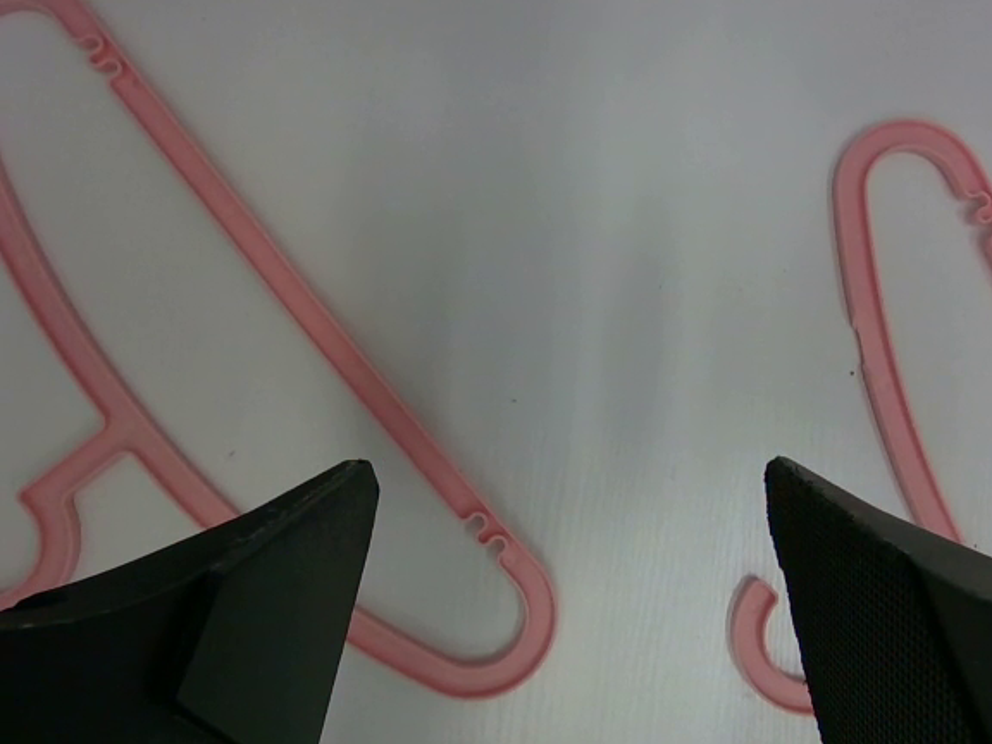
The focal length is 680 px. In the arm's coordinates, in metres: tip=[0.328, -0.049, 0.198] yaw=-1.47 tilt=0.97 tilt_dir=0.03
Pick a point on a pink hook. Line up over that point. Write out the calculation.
Pink hook: pixel (131, 431)
Where the gripper would land: (534, 465)
Gap right in the picture ≈ -0.190 m
Gap up in the picture ≈ 0.016 m
Picture right, in the arm's axes = (cos(yaw), sin(yaw)) = (cos(-1.47), sin(-1.47)) = (0.101, -0.995)
Picture up, in the arm's axes = (-sin(yaw), cos(yaw)) = (0.995, 0.101)
Move = gap right × picture right + gap up × picture up = -0.190 × (0.101, -0.995) + 0.016 × (0.995, 0.101) = (-0.003, 0.191) m
New position = tip + move = (0.328, -0.049) + (-0.003, 0.191) = (0.325, 0.142) m
Distance to move = √((-0.003)² + 0.191²) = 0.191 m
Lined up already (within 0.02 m)? 0.191 ≥ 0.02, so no
